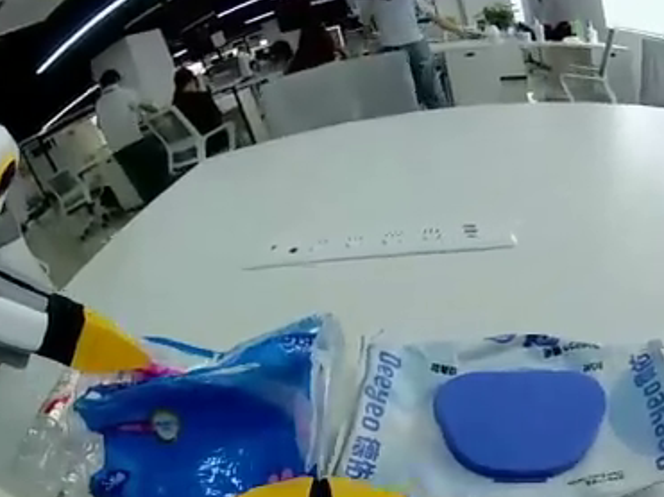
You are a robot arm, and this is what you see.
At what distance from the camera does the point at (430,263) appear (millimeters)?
349
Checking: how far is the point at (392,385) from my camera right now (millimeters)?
225
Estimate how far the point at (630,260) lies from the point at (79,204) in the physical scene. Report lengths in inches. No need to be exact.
190
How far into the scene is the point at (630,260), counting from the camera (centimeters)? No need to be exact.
27
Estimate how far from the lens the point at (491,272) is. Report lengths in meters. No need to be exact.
0.31
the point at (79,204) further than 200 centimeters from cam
Yes
